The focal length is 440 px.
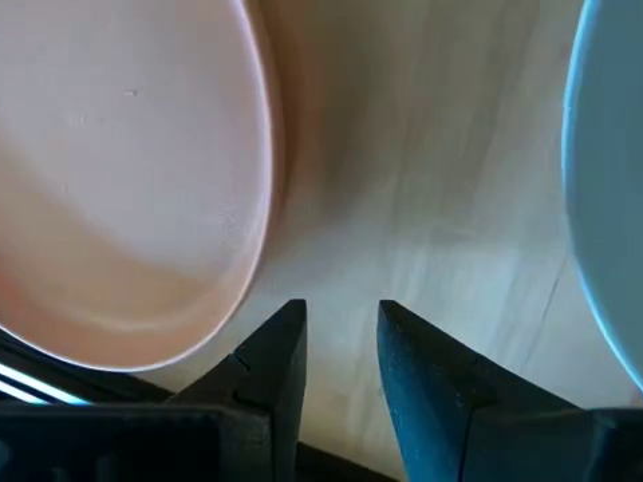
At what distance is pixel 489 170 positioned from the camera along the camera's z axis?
111mm

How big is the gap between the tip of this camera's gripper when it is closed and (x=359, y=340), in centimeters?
3.9

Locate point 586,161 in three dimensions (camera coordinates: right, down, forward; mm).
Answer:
(49, -15, 81)

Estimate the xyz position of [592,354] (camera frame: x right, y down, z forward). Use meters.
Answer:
(0.075, 0.031, 0.121)

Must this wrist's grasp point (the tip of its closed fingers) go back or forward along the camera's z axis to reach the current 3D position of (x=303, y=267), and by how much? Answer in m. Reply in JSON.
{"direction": "forward", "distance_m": 0.031}

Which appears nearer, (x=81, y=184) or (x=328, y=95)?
(x=328, y=95)

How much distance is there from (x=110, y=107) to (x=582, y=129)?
5.31 inches

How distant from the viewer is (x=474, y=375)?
6.8cm

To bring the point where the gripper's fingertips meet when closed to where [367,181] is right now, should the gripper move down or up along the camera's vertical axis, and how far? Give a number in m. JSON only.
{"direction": "up", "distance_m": 0.037}

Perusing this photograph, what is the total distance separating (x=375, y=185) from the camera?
12.2 cm

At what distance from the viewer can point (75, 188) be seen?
6.35 inches

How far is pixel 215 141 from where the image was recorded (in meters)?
0.134

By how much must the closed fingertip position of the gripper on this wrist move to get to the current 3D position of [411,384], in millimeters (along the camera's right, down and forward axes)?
(10, 7, -29)

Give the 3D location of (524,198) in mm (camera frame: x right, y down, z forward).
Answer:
(51, -11, 111)

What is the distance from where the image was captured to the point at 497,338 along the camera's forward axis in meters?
0.128

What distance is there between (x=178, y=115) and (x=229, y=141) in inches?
0.74

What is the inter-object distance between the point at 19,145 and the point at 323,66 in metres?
0.127

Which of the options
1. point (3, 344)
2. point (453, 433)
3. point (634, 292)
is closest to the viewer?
point (453, 433)

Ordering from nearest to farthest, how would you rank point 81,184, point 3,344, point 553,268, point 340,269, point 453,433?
point 453,433 → point 553,268 → point 340,269 → point 81,184 → point 3,344

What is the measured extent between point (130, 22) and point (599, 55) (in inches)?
4.78

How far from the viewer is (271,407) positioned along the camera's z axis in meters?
0.058

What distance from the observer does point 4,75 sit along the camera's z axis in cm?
15.1

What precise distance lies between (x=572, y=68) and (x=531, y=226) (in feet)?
0.157

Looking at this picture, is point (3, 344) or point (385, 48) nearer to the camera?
point (385, 48)

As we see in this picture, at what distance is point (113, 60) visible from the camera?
13.4 cm

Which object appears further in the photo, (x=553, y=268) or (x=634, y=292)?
(x=553, y=268)
